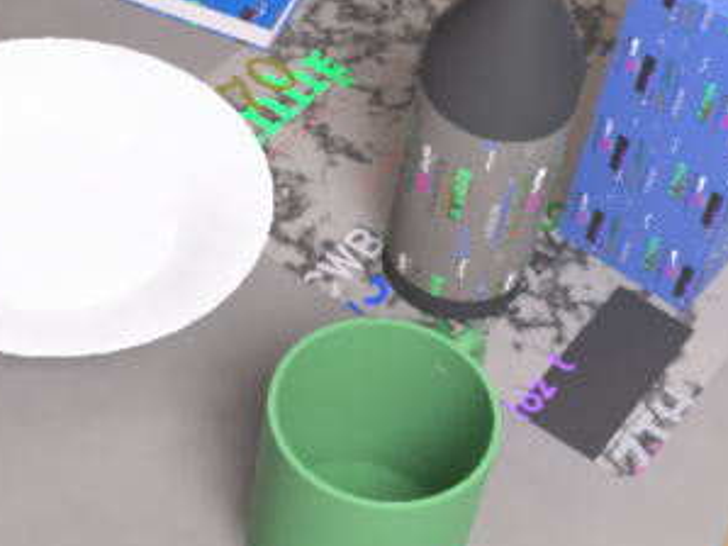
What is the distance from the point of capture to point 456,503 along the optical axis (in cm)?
71.7

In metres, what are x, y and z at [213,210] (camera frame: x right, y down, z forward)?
(-0.071, -0.029, 0.904)

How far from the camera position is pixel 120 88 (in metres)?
0.941

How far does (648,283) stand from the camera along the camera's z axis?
3.014ft

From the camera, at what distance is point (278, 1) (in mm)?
998

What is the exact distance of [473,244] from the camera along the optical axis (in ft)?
2.800

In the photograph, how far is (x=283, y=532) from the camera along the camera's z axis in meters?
0.742

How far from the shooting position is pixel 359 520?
2.330 feet

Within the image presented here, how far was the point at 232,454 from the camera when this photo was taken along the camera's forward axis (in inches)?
32.69

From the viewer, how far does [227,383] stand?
2.803ft
